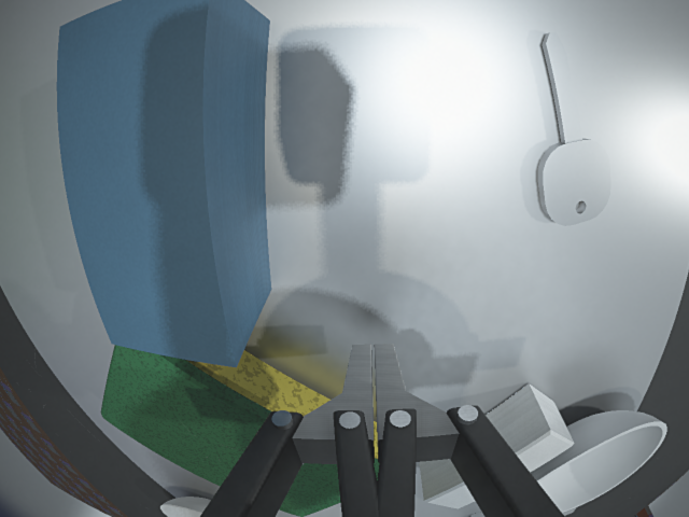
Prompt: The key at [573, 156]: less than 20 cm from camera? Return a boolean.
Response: true

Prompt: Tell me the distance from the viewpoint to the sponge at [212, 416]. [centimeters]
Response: 9 cm

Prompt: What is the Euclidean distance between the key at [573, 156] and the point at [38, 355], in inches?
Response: 11 in

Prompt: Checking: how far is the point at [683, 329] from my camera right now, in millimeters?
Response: 100 mm

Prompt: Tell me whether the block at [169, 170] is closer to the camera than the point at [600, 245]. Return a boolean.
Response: true

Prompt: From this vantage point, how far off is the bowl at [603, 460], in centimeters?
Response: 13 cm

